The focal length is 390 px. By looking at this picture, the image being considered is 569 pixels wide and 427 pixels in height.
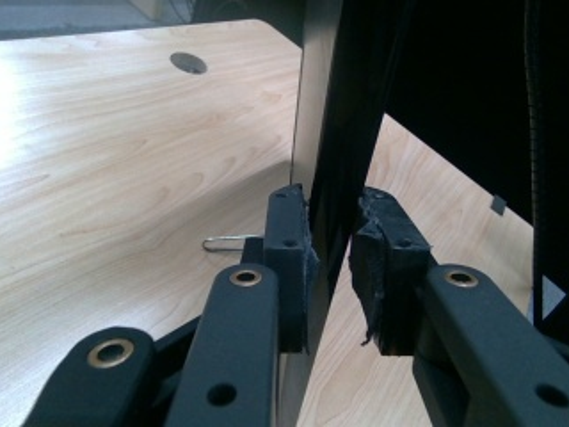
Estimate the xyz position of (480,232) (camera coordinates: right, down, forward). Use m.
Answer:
(0.263, 0.025, 0.511)

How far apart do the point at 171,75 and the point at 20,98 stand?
17.1cm

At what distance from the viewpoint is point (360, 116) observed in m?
0.08

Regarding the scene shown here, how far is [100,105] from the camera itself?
394 mm

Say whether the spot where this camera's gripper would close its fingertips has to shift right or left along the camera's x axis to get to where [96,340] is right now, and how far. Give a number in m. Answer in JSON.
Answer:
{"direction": "left", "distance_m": 0.041}

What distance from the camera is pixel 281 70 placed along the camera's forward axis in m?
0.60

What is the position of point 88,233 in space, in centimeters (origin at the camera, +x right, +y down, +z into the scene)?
(-15.0, 1.6, 29.6)

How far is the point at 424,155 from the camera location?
0.59 meters

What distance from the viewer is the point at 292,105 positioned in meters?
0.54

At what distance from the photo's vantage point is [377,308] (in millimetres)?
79

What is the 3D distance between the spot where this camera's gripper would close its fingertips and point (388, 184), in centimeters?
41.2

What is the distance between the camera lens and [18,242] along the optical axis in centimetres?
27.2

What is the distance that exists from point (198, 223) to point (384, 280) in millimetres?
281

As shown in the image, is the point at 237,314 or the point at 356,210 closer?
the point at 237,314

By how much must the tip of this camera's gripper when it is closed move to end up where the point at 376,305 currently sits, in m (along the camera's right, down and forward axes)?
(0.008, 0.017, -0.032)

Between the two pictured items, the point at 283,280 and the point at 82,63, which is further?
the point at 82,63

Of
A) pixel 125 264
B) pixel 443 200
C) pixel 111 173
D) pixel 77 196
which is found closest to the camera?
pixel 125 264

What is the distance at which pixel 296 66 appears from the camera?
0.62 meters

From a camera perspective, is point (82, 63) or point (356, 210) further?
point (82, 63)

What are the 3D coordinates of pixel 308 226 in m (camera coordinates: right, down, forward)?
(0.006, 0.003, 0.094)

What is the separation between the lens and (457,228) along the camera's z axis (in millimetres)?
495

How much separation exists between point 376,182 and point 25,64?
1.341ft

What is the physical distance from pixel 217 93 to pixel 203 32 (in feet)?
0.52

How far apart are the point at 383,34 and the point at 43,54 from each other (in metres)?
0.46

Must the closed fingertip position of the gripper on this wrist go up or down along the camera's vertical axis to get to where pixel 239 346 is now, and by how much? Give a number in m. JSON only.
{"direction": "down", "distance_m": 0.018}

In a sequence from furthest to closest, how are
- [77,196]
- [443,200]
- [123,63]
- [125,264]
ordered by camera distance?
1. [443,200]
2. [123,63]
3. [77,196]
4. [125,264]

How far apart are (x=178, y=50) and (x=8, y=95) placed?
0.746ft
